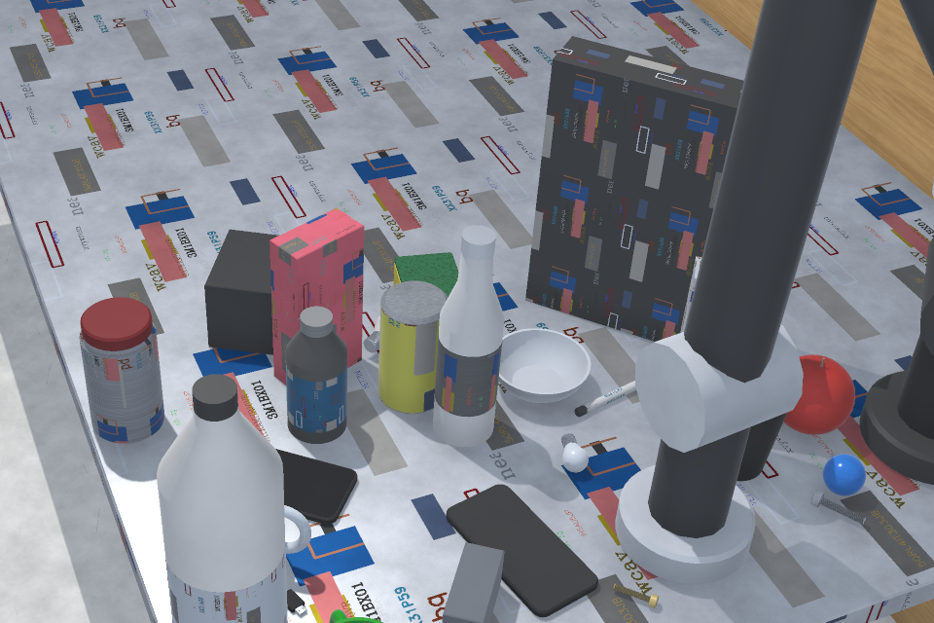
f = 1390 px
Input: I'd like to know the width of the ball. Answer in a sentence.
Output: It's about 0.04 m across.
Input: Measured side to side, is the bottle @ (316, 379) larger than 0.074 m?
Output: no
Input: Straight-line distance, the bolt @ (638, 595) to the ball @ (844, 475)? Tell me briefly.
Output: Approximately 0.24 m.
